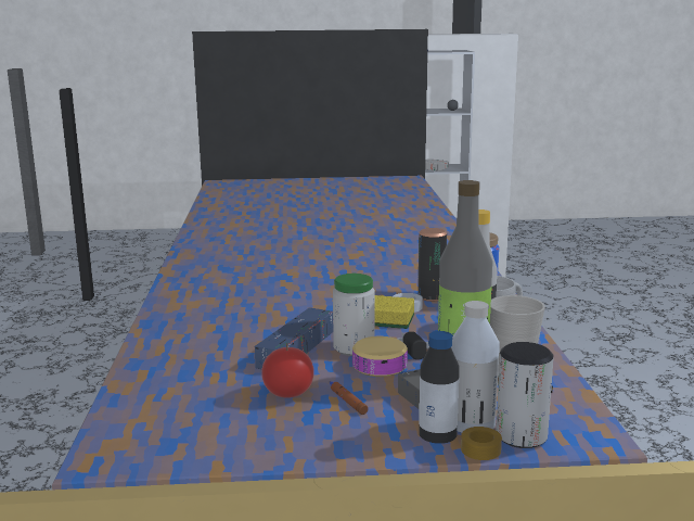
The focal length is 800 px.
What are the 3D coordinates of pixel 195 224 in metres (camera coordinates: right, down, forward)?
(-0.398, -0.096, 2.114)

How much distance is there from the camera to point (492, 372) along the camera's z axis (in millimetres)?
1038

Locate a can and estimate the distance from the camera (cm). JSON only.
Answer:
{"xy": [380, 356], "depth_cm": 121.3}

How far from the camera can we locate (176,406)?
113.8 centimetres

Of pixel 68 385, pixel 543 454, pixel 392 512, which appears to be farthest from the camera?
pixel 68 385

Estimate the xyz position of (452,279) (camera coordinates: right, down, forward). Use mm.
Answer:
(150, 27, 1141)

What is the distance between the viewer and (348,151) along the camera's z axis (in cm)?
266.5

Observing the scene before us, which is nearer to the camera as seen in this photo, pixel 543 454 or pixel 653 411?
pixel 543 454

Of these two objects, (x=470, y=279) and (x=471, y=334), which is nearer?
(x=471, y=334)

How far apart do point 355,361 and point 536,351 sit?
0.324 metres

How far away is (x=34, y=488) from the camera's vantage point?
2.101 meters

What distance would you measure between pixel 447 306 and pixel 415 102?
158.7 centimetres

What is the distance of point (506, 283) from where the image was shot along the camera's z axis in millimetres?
1390

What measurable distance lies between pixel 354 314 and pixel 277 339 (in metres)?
0.128

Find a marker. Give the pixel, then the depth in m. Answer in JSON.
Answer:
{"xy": [349, 397], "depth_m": 1.131}

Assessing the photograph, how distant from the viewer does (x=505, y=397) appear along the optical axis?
1.011 meters

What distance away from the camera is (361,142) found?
8.727 ft

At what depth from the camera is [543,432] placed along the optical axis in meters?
1.019

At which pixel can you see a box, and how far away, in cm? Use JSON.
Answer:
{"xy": [297, 334], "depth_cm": 128.5}

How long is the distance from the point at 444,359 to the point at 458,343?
0.126 feet

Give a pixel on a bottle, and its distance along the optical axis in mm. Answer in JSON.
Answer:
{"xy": [438, 390], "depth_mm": 1012}
